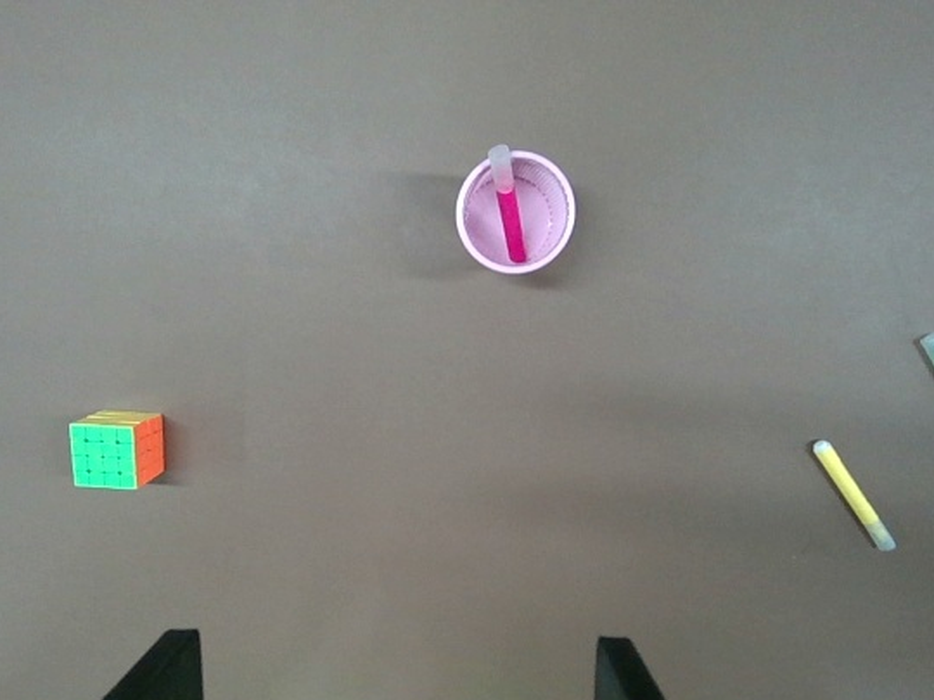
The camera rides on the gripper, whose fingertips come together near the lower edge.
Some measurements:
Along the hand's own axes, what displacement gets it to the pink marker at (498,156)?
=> Move the gripper 5.2 cm right, 22.6 cm up and 34.2 cm forward.
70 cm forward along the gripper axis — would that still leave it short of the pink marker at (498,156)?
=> no
